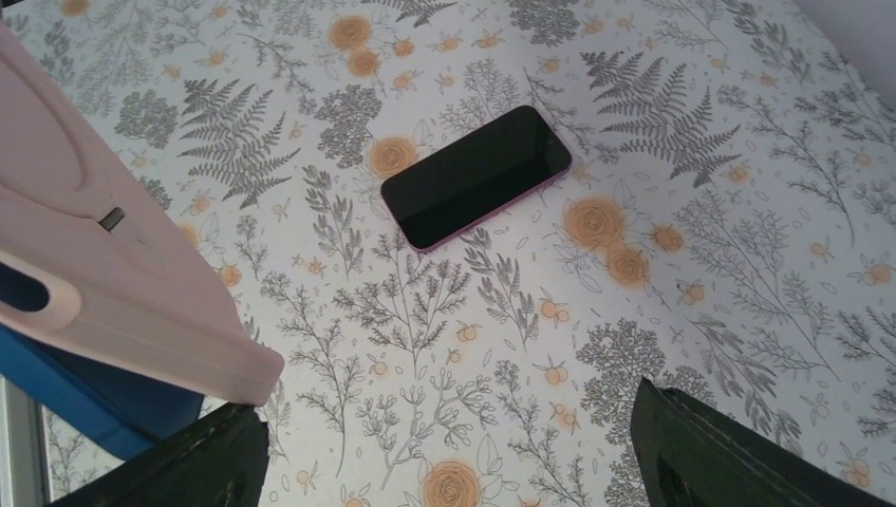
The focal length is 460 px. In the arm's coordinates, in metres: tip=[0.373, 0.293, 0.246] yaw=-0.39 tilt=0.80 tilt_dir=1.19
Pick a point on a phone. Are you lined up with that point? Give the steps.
Phone: pixel (508, 157)
Going straight down, the gripper lands at: (467, 423)
Gap right in the image ≈ 0.035 m
Gap up in the image ≈ 0.201 m
Image right, in the arm's axes = (cos(yaw), sin(yaw)) = (cos(-0.39), sin(-0.39)) = (0.925, -0.380)
Image up, in the arm's axes = (-sin(yaw), cos(yaw)) = (0.380, 0.925)
Move = gap right * image right + gap up * image up = 0.035 * (0.925, -0.380) + 0.201 * (0.380, 0.925) = (0.109, 0.173) m
Target = tip + move = (0.373, 0.293) + (0.109, 0.173) = (0.482, 0.466) m
Length of the move = sqrt(0.109^2 + 0.173^2) = 0.204 m
Lined up (within 0.02 m)? 0.204 >= 0.02, so no
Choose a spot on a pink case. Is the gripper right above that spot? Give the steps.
Pink case: pixel (67, 190)
Going straight down, the gripper lands at: (467, 423)
Gap right in the image ≈ -0.089 m
Gap up in the image ≈ 0.049 m
Image right, in the arm's axes = (cos(yaw), sin(yaw)) = (cos(-0.39), sin(-0.39)) = (0.925, -0.380)
Image up, in the arm's axes = (-sin(yaw), cos(yaw)) = (0.380, 0.925)
Move = gap right * image right + gap up * image up = -0.089 * (0.925, -0.380) + 0.049 * (0.380, 0.925) = (-0.064, 0.079) m
Target = tip + move = (0.373, 0.293) + (-0.064, 0.079) = (0.309, 0.372) m
Length of the move = sqrt((-0.064)^2 + 0.079^2) = 0.102 m
Lined up (within 0.02 m)? 0.102 >= 0.02, so no
